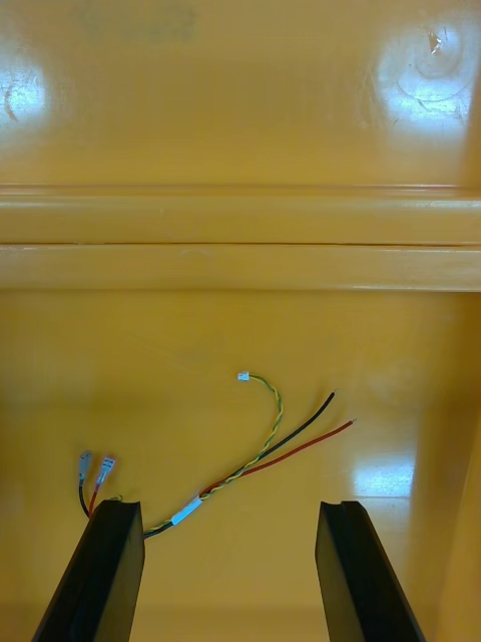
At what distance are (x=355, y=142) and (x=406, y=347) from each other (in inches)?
4.12

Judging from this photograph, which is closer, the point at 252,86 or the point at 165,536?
the point at 252,86

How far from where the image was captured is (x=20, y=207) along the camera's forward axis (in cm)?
12.8

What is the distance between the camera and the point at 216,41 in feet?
0.55

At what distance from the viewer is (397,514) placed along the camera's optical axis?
0.24m

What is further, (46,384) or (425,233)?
(46,384)

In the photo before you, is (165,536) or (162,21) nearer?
(162,21)

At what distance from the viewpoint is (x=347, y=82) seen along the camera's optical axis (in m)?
0.17

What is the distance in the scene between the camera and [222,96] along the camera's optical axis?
17.3 centimetres

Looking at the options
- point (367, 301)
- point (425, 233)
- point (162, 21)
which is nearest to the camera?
point (425, 233)

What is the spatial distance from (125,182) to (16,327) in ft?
0.31

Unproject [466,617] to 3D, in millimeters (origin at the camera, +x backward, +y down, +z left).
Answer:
(-235, 178, -141)

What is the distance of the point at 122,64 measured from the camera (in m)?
0.17

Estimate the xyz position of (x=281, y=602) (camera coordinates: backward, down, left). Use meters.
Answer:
(-0.259, 0.187, -0.033)

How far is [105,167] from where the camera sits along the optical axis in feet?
0.60

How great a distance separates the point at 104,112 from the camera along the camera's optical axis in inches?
6.89

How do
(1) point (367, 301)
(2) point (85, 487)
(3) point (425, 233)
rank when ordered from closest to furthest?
1. (3) point (425, 233)
2. (1) point (367, 301)
3. (2) point (85, 487)

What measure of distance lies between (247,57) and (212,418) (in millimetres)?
175

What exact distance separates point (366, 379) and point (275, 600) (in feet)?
0.55

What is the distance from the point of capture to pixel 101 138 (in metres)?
0.18

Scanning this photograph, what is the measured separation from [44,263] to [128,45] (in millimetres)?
106

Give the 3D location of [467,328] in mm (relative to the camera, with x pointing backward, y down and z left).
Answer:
(-202, 4, -121)

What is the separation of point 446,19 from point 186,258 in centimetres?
15.2
